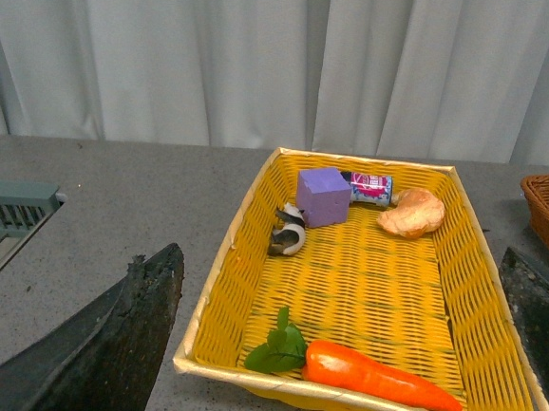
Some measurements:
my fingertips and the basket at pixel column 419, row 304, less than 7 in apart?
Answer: No.
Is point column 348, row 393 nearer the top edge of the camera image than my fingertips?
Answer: No.
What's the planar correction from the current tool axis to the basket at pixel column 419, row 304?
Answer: Right by 4.8 in / down by 10.3 in.
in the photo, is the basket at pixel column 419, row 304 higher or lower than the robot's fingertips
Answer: Lower.
